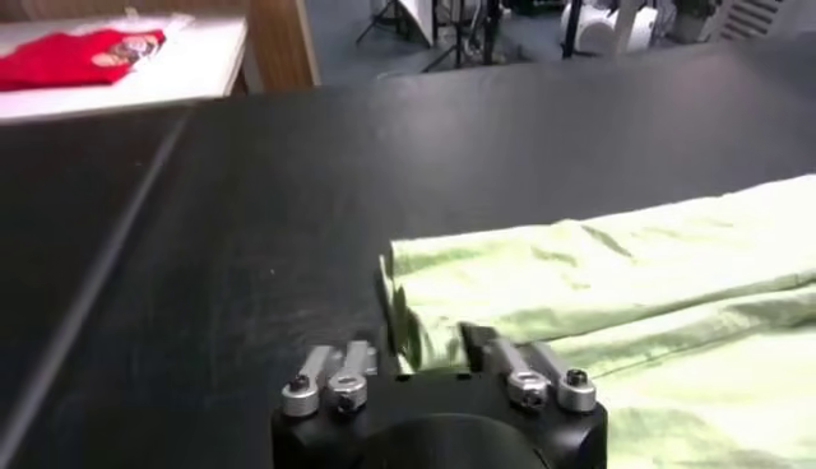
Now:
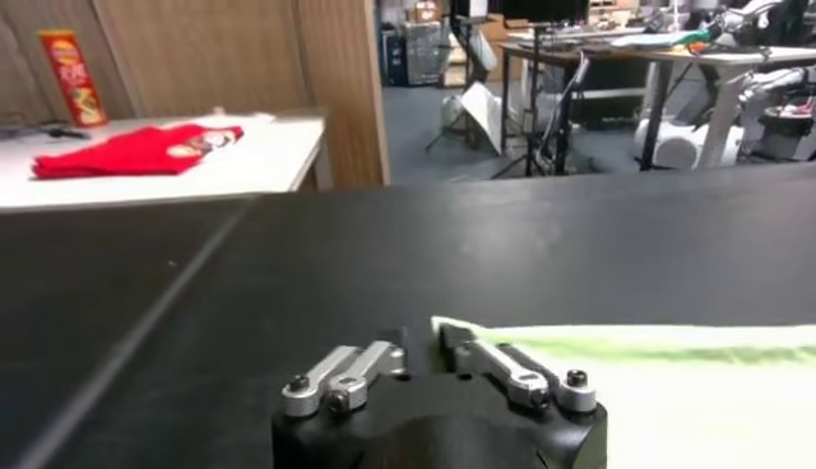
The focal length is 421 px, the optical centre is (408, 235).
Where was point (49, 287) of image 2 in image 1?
[34, 189]
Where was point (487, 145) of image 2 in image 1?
[419, 36]
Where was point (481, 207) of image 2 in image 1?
[393, 99]
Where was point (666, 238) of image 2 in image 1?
[529, 117]
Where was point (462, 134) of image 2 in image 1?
[392, 24]
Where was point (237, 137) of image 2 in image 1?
[161, 41]
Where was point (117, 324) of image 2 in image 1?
[111, 210]
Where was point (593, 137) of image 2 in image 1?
[523, 22]
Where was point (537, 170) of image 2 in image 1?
[466, 61]
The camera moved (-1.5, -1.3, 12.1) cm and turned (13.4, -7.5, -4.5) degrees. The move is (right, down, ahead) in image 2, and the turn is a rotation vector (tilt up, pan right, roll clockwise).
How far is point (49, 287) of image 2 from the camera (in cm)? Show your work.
Same point in image 1: (34, 189)
Lens distortion: small
Without the rotation = (34, 189) rotated by (-13.4, 7.5, 4.5) degrees = (125, 263)
Disparity in x = 125 - 49 = 76 px
Pixels from centre = 125 - 408 = -283 px
Depth = (focal length · move right - pixels from centre · move ahead) / disparity = (421 · (-1.5) - (-283) · 12.1) / 76 = (-631.5 - (-3424.3)) / 76 = 2792.8 / 76 = 36.7 cm
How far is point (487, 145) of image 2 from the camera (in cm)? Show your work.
Same point in image 1: (419, 36)
Lens distortion: small
Without the rotation = (419, 36) rotated by (-13.4, 7.5, 4.5) degrees = (483, 148)
Disparity in x = 483 - 487 = -4 px, too small to triangulate
Estimated depth ≈ 332.2 cm
